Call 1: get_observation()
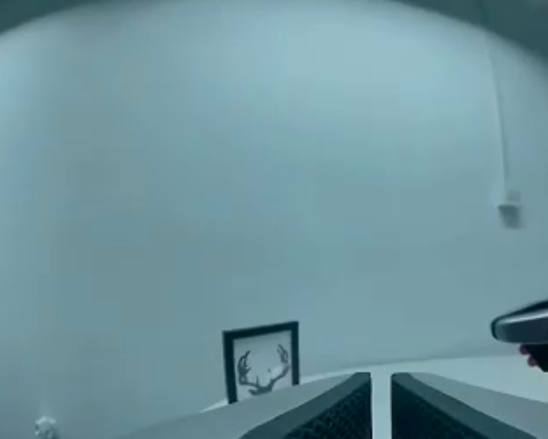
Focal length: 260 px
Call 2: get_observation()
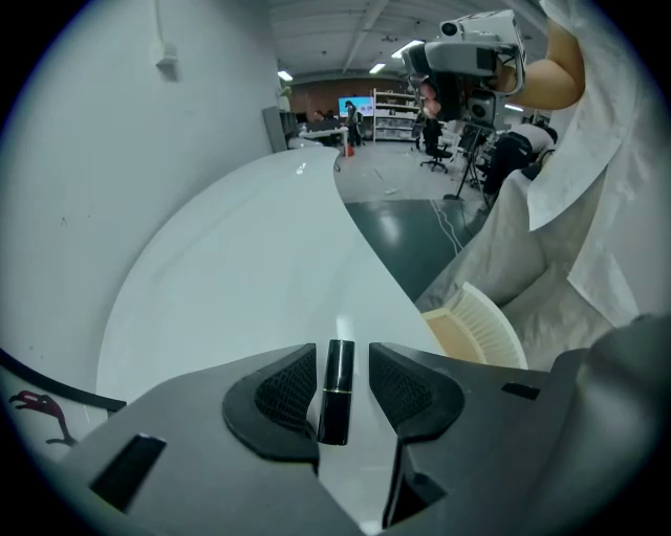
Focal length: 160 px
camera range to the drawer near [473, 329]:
22.7 centimeters
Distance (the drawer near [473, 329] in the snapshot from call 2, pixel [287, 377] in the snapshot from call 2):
31.9 centimeters
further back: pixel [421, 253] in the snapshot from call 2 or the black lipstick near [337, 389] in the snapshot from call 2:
Pixel [421, 253] in the snapshot from call 2
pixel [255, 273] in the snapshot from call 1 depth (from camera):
79.8 centimeters
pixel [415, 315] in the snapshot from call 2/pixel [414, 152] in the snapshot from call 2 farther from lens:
Pixel [414, 152] in the snapshot from call 2
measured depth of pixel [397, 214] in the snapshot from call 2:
153.0 centimeters
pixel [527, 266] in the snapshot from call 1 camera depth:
66.5 centimeters
